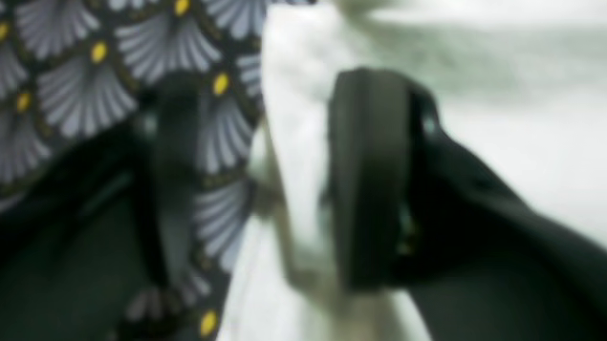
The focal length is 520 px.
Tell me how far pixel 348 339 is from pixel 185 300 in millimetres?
44

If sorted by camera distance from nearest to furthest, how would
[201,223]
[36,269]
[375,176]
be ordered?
[36,269] → [375,176] → [201,223]

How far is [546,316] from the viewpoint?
0.215 ft

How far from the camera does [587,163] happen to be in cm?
11.4

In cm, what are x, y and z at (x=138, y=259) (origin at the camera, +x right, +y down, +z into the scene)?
(-3.0, 1.6, 9.3)

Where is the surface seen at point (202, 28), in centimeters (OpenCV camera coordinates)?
(-2.9, -4.1, 14.4)

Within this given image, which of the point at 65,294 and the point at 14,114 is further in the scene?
the point at 14,114

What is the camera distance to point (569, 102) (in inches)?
4.59

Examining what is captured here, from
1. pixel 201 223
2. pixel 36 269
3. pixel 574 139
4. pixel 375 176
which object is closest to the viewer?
pixel 36 269

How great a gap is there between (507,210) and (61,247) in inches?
2.41

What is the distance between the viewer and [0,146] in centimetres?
14.9

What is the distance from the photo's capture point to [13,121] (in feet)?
0.49

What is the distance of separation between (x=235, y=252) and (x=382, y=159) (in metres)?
0.06

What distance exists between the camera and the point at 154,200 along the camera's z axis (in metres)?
0.09

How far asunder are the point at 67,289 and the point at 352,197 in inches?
1.88

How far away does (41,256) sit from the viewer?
0.216 ft

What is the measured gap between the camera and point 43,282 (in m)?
0.07

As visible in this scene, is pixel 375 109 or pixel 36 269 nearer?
pixel 36 269

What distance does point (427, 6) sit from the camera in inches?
4.65

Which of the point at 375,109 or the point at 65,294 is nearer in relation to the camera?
the point at 65,294

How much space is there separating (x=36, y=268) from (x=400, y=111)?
6.2 centimetres

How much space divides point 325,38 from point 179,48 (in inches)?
1.79

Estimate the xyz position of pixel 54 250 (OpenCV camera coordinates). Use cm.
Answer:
(-3.3, 1.1, 6.8)
